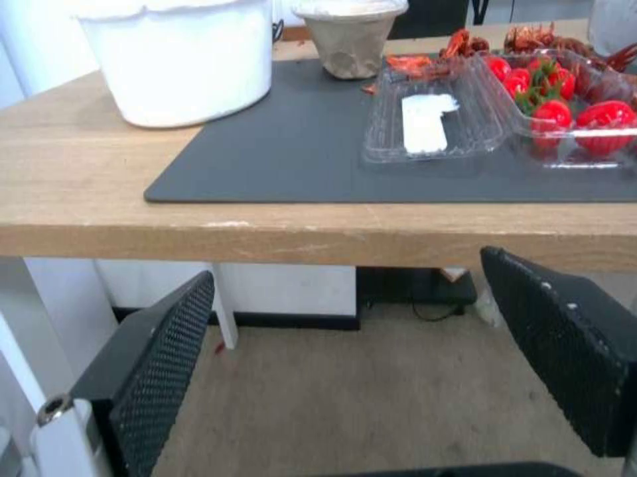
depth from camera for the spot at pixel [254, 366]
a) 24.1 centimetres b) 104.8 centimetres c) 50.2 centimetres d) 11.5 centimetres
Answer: b) 104.8 centimetres
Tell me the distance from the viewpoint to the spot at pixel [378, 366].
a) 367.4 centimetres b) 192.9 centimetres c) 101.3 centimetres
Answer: c) 101.3 centimetres
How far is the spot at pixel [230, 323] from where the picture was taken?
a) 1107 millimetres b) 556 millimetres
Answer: a) 1107 millimetres
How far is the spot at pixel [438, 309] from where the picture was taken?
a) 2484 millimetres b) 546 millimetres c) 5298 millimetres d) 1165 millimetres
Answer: d) 1165 millimetres
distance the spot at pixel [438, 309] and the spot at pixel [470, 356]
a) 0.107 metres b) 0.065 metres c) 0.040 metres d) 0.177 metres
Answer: d) 0.177 metres
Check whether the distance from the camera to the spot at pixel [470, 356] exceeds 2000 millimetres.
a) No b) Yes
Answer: a) No
